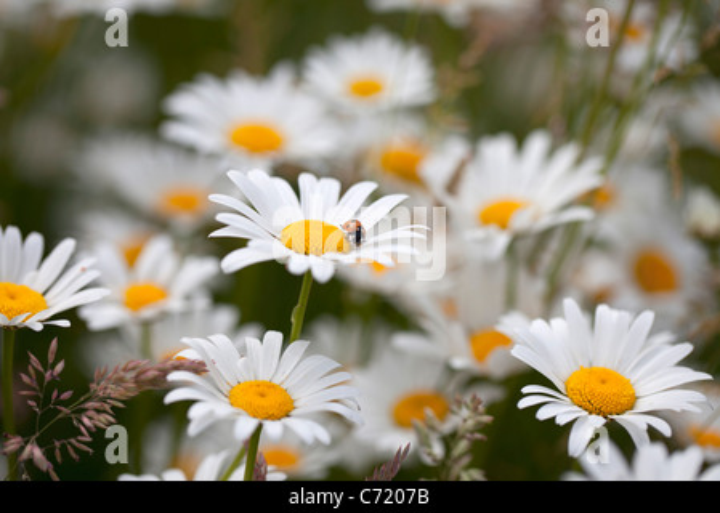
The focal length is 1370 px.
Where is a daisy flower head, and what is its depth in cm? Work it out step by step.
Pixel: (310, 225)
Edge pixels: (217, 217), (422, 234)
Apparent span = √((422 - 217)² + (234 - 217)²) = 206 px
Actual span ≈ 4.8 cm
Depth = focal length × actual span / apparent span = 1370 × 4.8 / 206 = 31.9 cm
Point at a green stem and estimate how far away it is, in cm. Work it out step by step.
Pixel: (141, 398)
Edge pixels: (137, 472), (146, 323)
Apparent span = √((146 - 137)² + (472 - 323)²) = 149 px
Actual span ≈ 4.6 cm
Depth = focal length × actual span / apparent span = 1370 × 4.6 / 149 = 42.3 cm
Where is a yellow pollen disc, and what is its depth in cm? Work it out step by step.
Pixel: (600, 391)
Edge pixels: (565, 382), (634, 399)
Apparent span = √((634 - 565)² + (399 - 382)²) = 71 px
Actual span ≈ 1.7 cm
Depth = focal length × actual span / apparent span = 1370 × 1.7 / 71 = 32.8 cm
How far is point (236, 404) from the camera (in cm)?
30.5
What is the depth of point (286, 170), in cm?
45.2
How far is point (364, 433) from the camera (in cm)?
40.5
